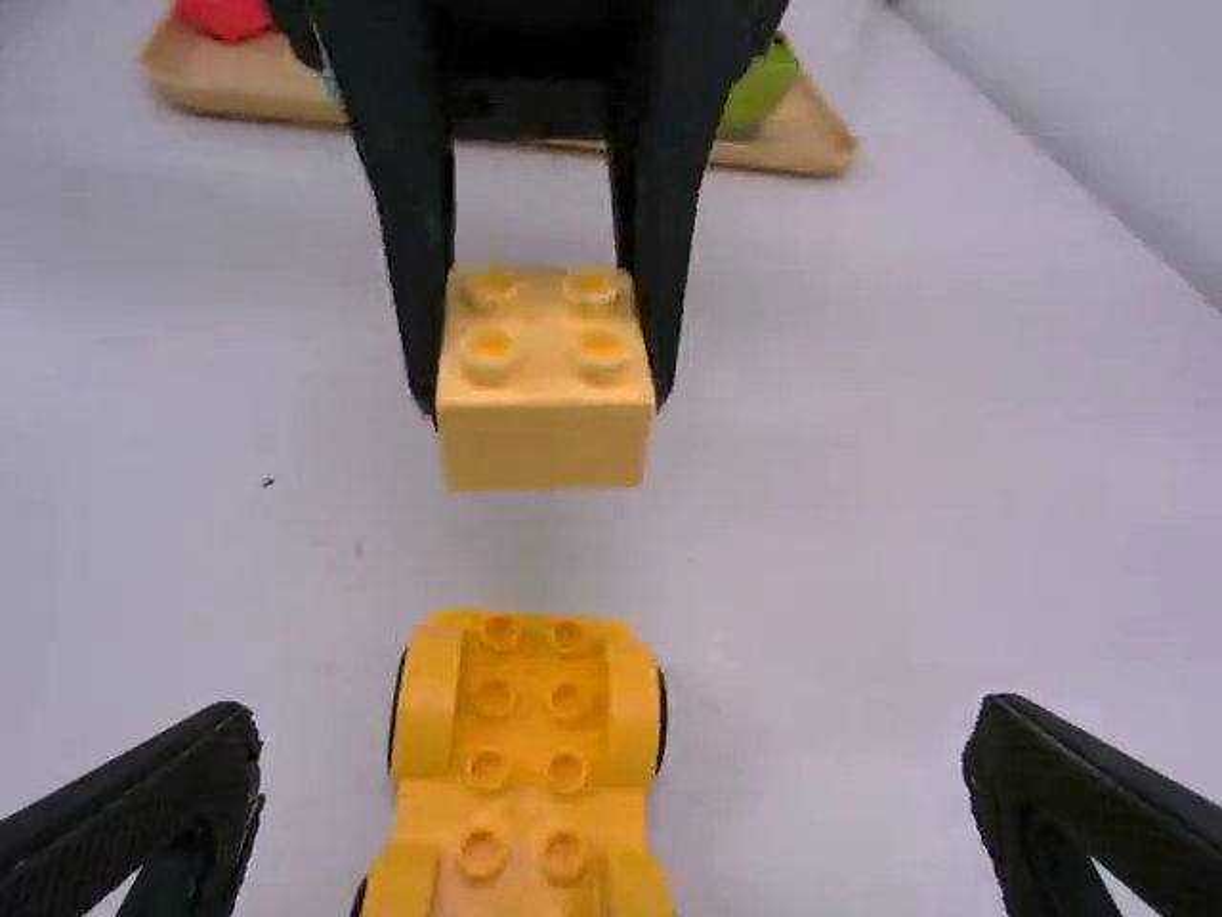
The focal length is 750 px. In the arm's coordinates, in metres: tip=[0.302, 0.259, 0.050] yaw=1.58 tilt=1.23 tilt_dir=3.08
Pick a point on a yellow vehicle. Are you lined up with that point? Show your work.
Yellow vehicle: pixel (527, 721)
Going straight down, the gripper lands at: (556, 886)
Error right in the picture ≈ -0.008 m
Error up in the picture ≈ 0.034 m
Picture right, in the arm's axes = (cos(yaw), sin(yaw)) = (cos(1.58), sin(1.58)) = (-0.009, 1.000)
Picture up, in the arm's axes = (-sin(yaw), cos(yaw)) = (-1.000, -0.009)
Move = error right × picture right + error up × picture up = -0.008 × (-0.009, 1.000) + 0.034 × (-1.000, -0.009) = (-0.034, -0.008) m
New position = tip + move = (0.302, 0.259) + (-0.034, -0.008) = (0.268, 0.251) m
Length of the move = √((-0.034)² + (-0.008)²) = 0.035 m
Lined up (within 0.02 m)? 0.035 ≥ 0.02, so no
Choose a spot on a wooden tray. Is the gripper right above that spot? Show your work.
Wooden tray: pixel (252, 81)
Going straight down, the gripper lands at: (556, 886)
Error right in the picture ≈ -0.176 m
Error up in the picture ≈ 0.365 m
Picture right, in the arm's axes = (cos(yaw), sin(yaw)) = (cos(1.58), sin(1.58)) = (-0.009, 1.000)
Picture up, in the arm's axes = (-sin(yaw), cos(yaw)) = (-1.000, -0.009)
Move = error right × picture right + error up × picture up = -0.176 × (-0.009, 1.000) + 0.365 × (-1.000, -0.009) = (-0.363, -0.179) m
New position = tip + move = (0.302, 0.259) + (-0.363, -0.179) = (-0.061, 0.080) m
Length of the move = √((-0.363)² + (-0.179)²) = 0.405 m
Lined up (within 0.02 m)? 0.405 ≥ 0.02, so no
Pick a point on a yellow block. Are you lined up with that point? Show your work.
Yellow block: pixel (545, 383)
Going straight down, the gripper lands at: (556, 886)
Error right in the picture ≈ -0.015 m
Error up in the picture ≈ 0.045 m
Picture right, in the arm's axes = (cos(yaw), sin(yaw)) = (cos(1.58), sin(1.58)) = (-0.009, 1.000)
Picture up, in the arm's axes = (-sin(yaw), cos(yaw)) = (-1.000, -0.009)
Move = error right × picture right + error up × picture up = -0.015 × (-0.009, 1.000) + 0.045 × (-1.000, -0.009) = (-0.045, -0.015) m
New position = tip + move = (0.302, 0.259) + (-0.045, -0.015) = (0.257, 0.244) m
Length of the move = √((-0.045)² + (-0.015)²) = 0.047 m
Lined up (within 0.02 m)? 0.047 ≥ 0.02, so no
